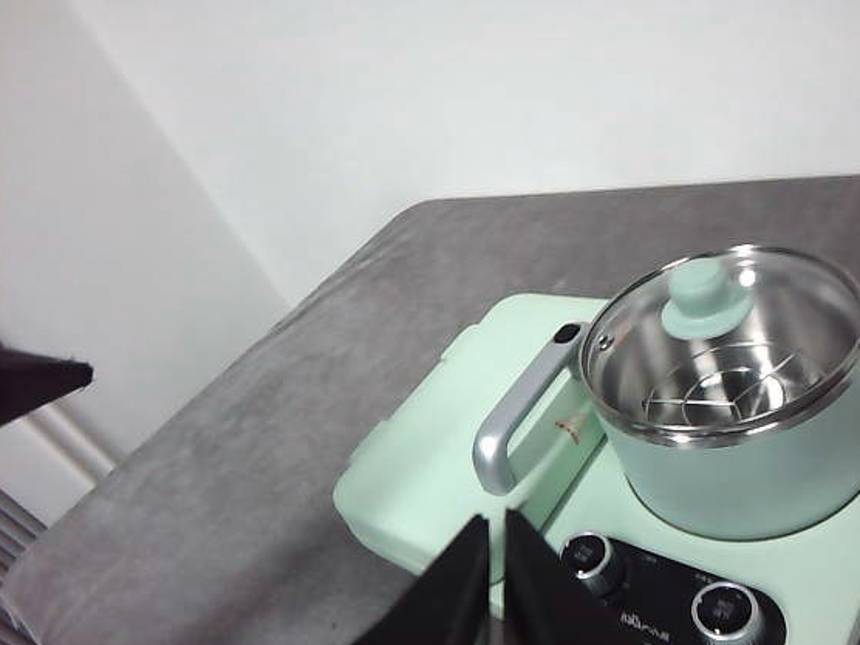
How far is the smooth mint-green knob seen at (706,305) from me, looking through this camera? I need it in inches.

14.9

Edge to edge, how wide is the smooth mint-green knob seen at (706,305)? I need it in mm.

44

